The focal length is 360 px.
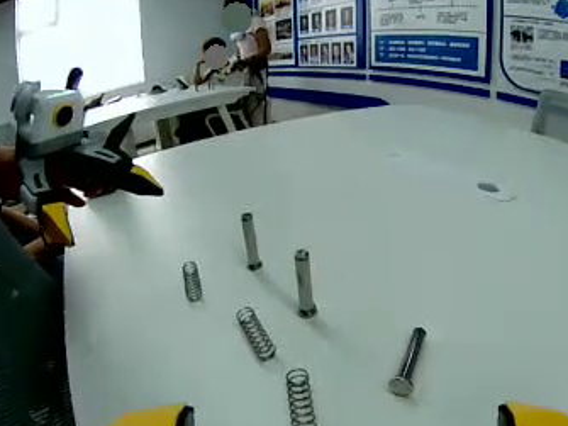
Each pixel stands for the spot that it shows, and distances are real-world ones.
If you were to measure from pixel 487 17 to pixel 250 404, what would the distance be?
2.458m

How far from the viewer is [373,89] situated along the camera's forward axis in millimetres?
2915

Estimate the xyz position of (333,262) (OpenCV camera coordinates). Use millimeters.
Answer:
(49, 50, 357)

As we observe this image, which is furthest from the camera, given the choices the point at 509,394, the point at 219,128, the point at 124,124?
the point at 219,128

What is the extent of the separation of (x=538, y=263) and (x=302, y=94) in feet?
12.510

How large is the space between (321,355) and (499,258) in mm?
224

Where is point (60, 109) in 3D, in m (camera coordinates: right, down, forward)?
(-0.219, -0.101, 0.286)

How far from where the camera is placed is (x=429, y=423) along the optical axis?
0.179 m

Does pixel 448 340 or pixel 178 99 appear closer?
pixel 448 340

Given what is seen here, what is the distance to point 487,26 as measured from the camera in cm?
180.8

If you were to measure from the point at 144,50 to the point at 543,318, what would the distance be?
480.0 centimetres

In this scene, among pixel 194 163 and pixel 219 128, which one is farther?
pixel 219 128

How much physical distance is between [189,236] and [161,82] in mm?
4443

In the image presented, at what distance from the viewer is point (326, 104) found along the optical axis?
3.546m

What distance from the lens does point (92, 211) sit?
56.9cm

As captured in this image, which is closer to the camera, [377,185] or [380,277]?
[380,277]

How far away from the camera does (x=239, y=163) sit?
694mm

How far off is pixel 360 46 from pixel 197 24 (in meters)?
2.491

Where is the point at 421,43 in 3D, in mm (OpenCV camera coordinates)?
(965, -1294, 2323)

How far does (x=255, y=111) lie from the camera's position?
8.899 feet

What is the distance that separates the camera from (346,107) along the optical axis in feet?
10.824

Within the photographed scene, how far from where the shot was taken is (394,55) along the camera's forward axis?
258.9 centimetres

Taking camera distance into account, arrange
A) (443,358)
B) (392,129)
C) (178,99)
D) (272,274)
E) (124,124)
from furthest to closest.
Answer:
(178,99)
(392,129)
(124,124)
(272,274)
(443,358)
